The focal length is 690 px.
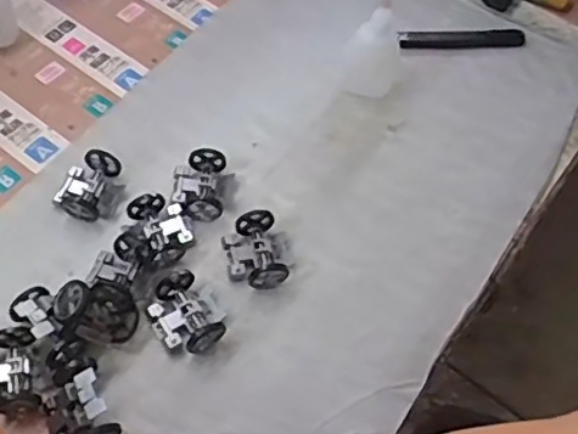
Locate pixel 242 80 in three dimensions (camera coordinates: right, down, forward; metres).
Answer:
(-0.039, -0.114, 0.570)

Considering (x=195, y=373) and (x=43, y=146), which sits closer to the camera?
(x=195, y=373)

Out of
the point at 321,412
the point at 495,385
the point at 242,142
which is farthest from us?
the point at 495,385

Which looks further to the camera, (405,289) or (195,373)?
(405,289)

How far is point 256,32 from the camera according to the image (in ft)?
1.930

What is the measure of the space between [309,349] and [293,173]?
5.45 inches

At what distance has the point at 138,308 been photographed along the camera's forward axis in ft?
1.437

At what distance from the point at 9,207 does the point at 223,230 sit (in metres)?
0.156

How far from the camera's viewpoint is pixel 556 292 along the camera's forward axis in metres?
1.261

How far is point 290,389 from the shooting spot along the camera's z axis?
43.3 centimetres

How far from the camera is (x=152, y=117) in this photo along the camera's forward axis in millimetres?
535

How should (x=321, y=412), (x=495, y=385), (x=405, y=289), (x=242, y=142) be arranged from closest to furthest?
(x=321, y=412), (x=405, y=289), (x=242, y=142), (x=495, y=385)

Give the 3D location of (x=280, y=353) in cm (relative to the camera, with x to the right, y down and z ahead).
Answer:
(-0.6, 8.7, 44.4)

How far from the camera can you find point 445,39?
59.5cm

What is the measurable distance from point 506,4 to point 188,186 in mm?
345

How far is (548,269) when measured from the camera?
128.1 centimetres

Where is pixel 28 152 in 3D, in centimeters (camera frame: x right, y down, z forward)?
(-19.8, -4.9, 50.8)

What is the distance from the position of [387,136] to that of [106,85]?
231 millimetres

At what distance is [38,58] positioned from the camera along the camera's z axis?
554 mm

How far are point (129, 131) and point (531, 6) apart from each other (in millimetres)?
377

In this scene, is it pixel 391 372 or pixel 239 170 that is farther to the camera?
pixel 239 170

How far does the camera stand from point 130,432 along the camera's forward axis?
405mm

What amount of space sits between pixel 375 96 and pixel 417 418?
260 millimetres
